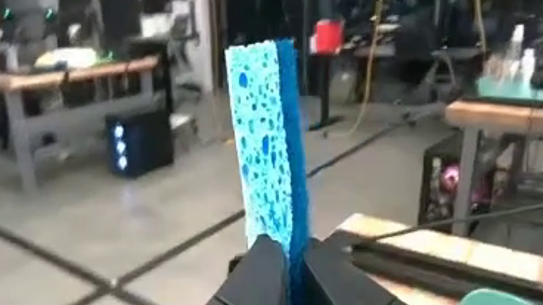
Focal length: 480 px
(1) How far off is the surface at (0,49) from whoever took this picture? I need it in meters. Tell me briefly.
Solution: Approximately 3.28 meters.
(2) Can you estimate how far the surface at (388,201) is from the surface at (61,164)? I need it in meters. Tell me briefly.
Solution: About 2.67 meters apart.
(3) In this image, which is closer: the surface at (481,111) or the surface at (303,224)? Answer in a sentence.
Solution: The surface at (303,224) is closer to the camera.
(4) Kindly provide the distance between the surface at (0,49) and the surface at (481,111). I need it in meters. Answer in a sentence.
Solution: They're about 3.11 meters apart.
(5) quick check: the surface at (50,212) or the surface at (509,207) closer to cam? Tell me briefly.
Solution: The surface at (509,207).
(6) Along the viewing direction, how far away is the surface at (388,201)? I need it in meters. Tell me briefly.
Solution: 3.00 meters, roughly.
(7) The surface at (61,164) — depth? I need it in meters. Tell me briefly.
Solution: Depth: 3.93 meters.
